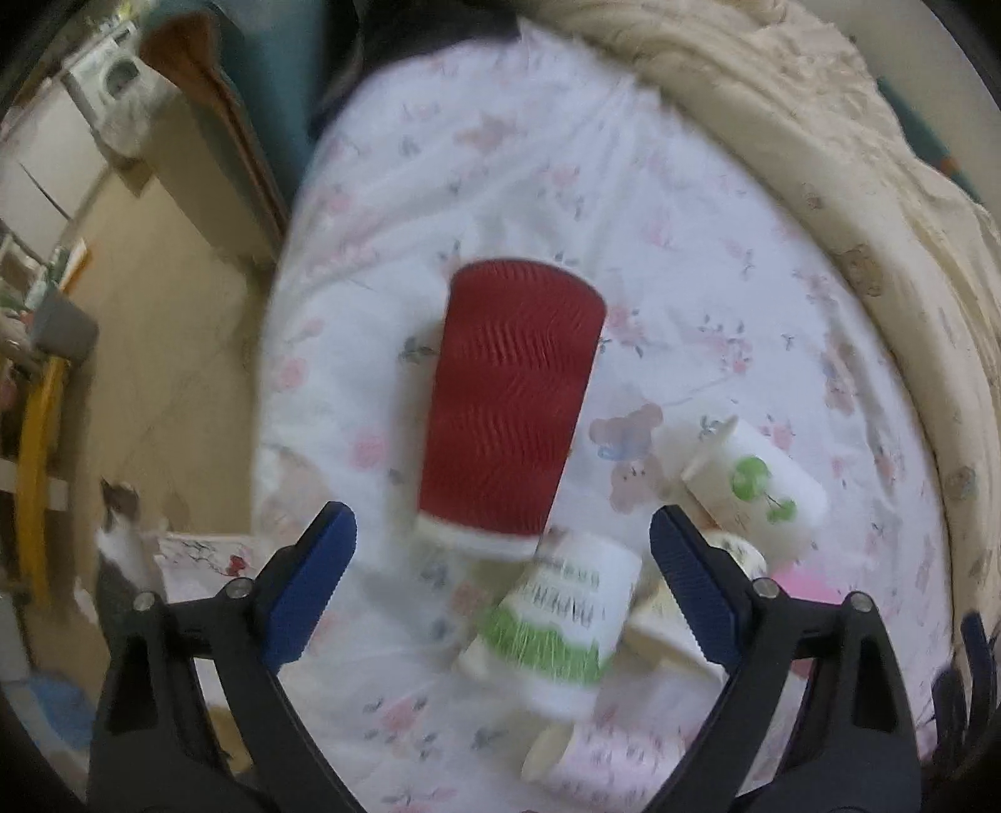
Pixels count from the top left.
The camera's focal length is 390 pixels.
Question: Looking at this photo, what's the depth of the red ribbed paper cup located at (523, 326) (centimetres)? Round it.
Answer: about 17 centimetres

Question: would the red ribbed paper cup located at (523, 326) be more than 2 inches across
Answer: yes

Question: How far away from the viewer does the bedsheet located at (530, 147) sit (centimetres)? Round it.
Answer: about 28 centimetres

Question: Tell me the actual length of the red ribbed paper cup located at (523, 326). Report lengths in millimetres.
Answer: about 130 millimetres

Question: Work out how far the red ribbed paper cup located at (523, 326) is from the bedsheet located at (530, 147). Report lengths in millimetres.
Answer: about 216 millimetres

